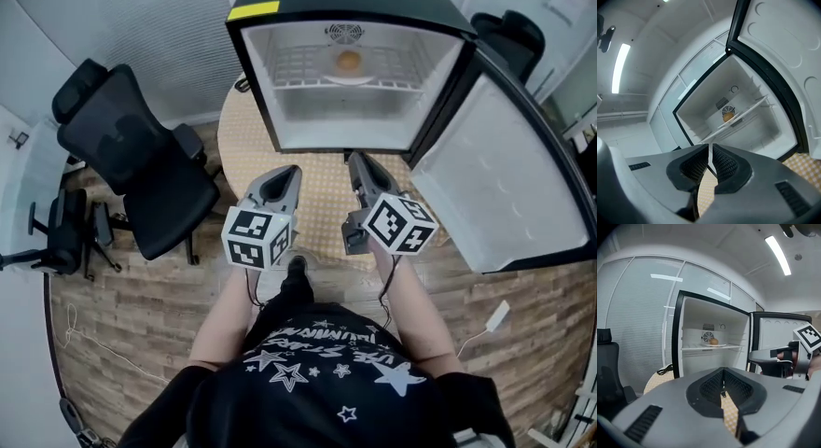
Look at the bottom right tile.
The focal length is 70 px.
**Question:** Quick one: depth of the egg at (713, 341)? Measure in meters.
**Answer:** 0.370 m

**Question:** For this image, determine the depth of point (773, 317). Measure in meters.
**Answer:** 0.260 m

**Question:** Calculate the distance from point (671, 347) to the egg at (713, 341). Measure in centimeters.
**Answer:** 21.8 cm

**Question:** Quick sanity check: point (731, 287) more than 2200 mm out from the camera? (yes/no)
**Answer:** no

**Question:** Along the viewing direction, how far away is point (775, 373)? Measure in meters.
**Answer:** 0.083 m

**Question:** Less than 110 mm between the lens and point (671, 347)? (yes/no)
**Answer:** no

